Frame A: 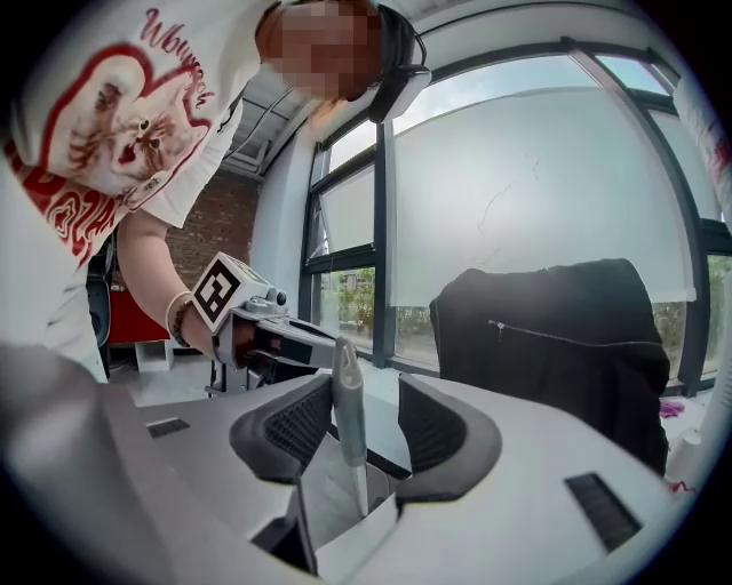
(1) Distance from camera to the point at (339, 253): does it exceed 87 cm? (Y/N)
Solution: Y
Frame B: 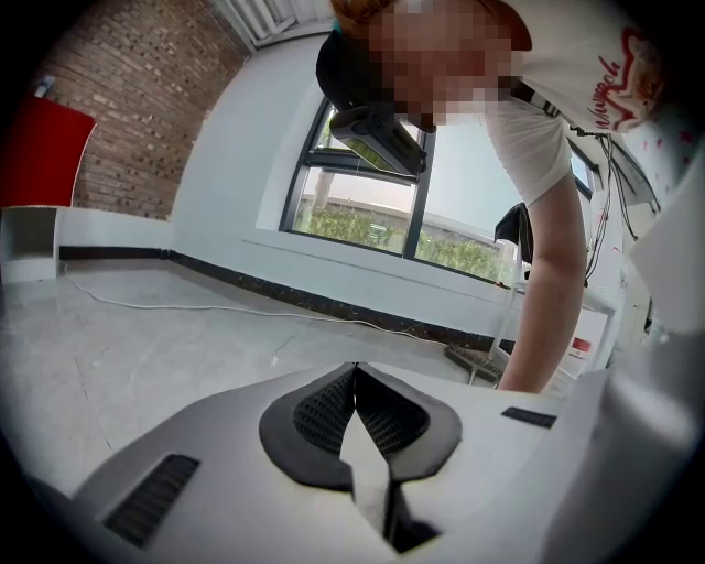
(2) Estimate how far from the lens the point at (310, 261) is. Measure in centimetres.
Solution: 81.5 cm
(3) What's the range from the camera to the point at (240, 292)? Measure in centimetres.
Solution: 80.2 cm
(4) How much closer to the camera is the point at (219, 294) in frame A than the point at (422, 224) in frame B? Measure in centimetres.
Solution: 94.4 cm
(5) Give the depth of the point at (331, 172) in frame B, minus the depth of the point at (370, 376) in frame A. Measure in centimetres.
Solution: 29.6 cm
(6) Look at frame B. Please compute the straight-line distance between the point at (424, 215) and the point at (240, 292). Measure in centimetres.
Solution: 126.5 cm
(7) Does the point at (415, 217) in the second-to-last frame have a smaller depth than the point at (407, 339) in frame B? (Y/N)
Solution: N
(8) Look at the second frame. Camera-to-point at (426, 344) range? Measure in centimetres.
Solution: 72.9 cm
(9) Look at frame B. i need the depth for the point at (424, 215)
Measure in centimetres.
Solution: 106.8 cm
